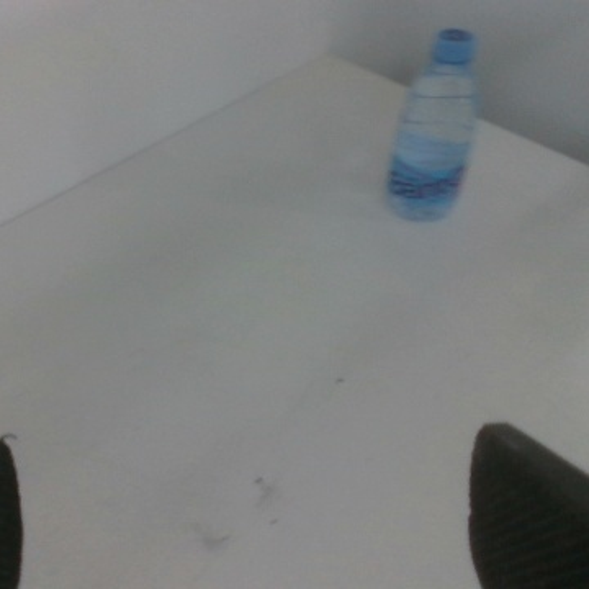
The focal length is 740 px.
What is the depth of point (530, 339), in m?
0.568
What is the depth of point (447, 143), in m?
0.601
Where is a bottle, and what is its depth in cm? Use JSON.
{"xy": [436, 131], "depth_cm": 59.5}
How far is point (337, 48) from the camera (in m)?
0.920
